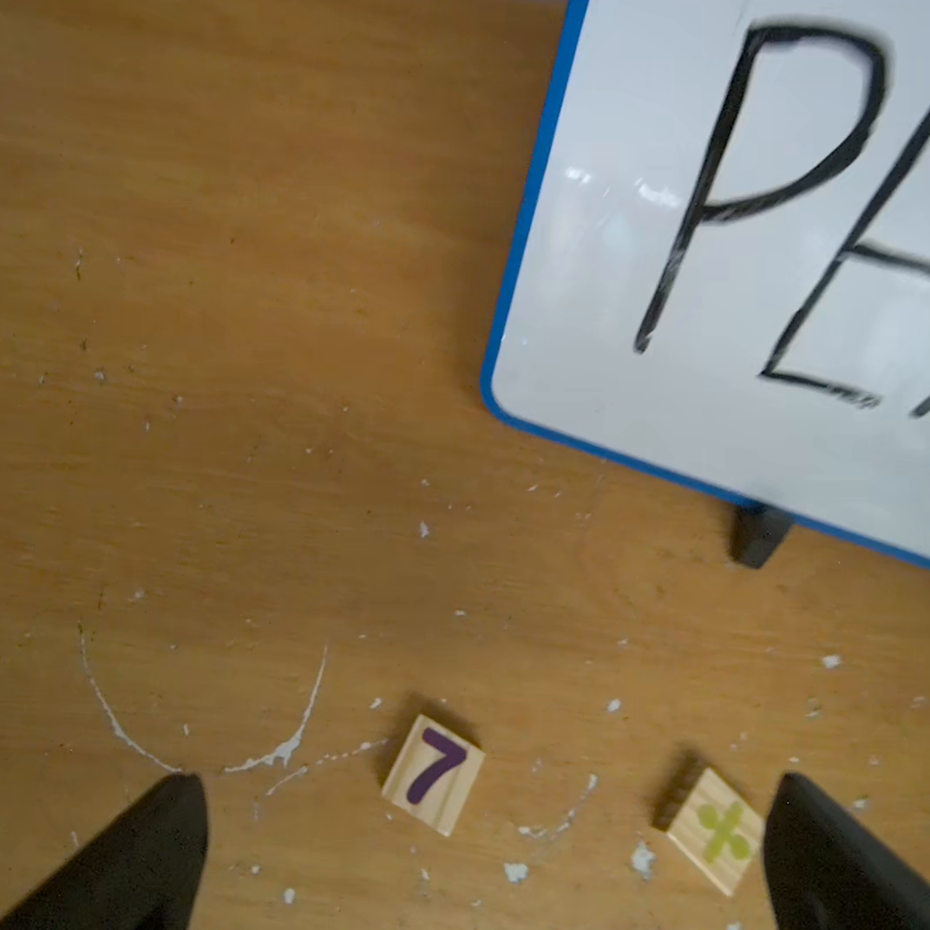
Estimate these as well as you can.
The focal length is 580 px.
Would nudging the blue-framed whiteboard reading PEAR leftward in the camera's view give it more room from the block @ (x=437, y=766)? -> no
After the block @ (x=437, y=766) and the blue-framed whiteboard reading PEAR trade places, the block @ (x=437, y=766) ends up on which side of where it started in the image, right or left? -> right
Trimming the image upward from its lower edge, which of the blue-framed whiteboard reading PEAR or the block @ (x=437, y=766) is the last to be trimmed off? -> the blue-framed whiteboard reading PEAR
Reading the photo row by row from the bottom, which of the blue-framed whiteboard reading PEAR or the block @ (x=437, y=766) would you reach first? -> the block
